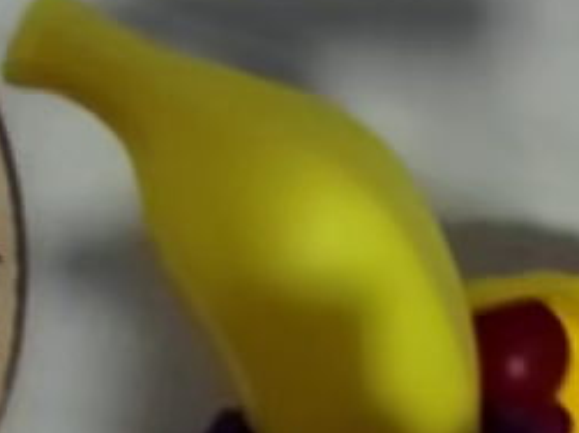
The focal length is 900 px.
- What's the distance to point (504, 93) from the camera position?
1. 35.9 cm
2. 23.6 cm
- 1
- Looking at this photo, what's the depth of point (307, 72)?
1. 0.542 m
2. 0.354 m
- 2
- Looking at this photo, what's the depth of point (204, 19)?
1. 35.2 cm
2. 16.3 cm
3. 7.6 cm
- 1
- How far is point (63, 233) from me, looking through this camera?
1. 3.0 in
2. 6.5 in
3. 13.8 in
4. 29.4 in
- 3
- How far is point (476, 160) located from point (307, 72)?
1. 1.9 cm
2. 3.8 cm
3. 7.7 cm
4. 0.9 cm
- 3
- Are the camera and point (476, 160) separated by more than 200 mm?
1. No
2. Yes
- 2
